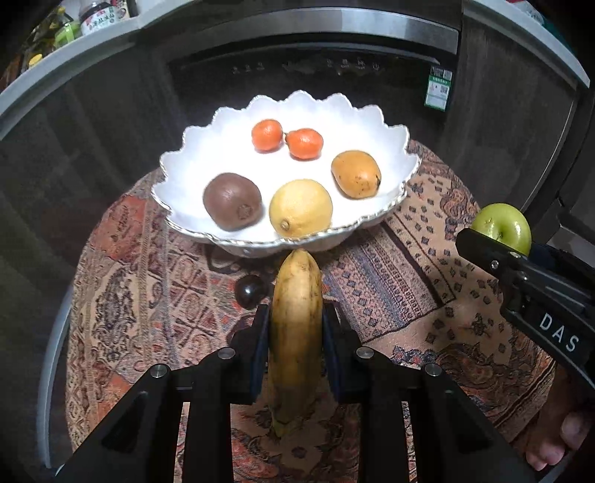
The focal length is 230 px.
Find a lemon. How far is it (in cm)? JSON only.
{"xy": [300, 208], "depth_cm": 17.3}
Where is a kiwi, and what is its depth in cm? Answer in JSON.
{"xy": [232, 200], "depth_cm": 20.1}
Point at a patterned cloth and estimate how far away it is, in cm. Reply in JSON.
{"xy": [153, 294], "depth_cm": 20.6}
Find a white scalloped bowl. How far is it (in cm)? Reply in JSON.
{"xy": [214, 149], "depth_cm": 28.0}
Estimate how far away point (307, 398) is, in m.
0.097
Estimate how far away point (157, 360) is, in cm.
16.8
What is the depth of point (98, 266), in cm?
23.6
